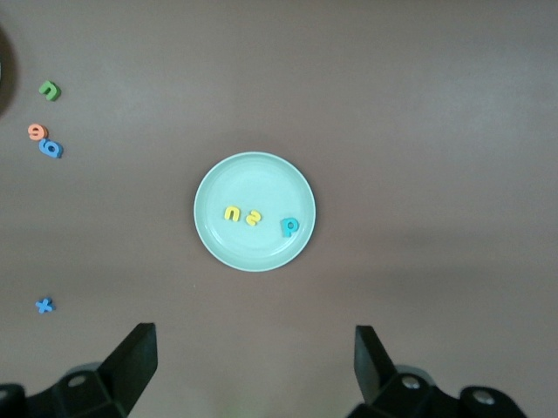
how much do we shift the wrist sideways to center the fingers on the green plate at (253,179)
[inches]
It's 1.3 in to the left.
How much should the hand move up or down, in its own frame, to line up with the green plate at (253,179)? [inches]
You'd move 2.5 in up.
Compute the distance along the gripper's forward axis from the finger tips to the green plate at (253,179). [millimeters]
The green plate at (253,179) is 407 mm ahead.
